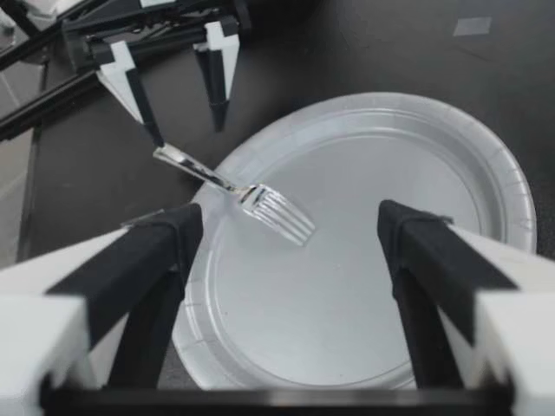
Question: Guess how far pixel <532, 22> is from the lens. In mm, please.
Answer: 419 mm

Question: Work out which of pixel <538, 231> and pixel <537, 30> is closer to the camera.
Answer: pixel <538, 231>

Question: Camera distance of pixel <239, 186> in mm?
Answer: 454 mm

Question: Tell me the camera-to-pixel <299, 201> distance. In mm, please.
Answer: 420 mm

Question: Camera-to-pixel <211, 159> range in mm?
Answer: 494 mm

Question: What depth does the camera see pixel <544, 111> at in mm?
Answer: 372 mm

